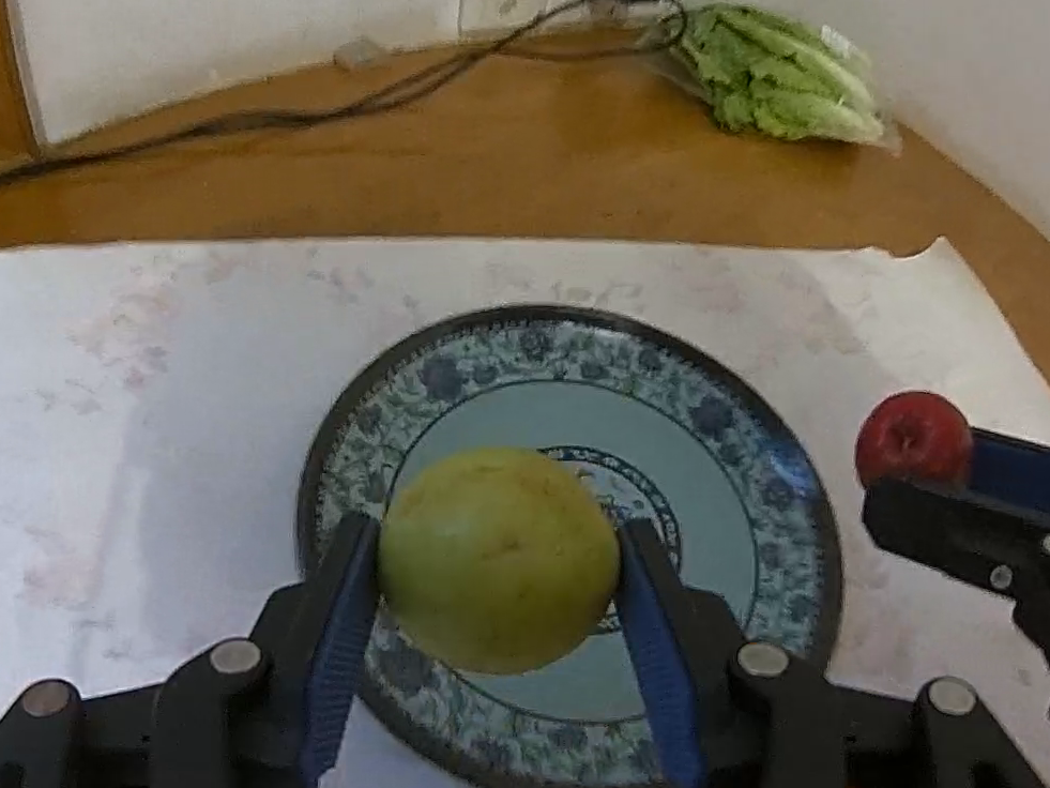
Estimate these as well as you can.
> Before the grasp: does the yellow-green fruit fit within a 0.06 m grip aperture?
Yes
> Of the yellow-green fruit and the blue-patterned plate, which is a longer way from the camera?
The blue-patterned plate sits farther back.
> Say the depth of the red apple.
It's 0.128 m away.
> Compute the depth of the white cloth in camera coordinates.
0.210 m, roughly.
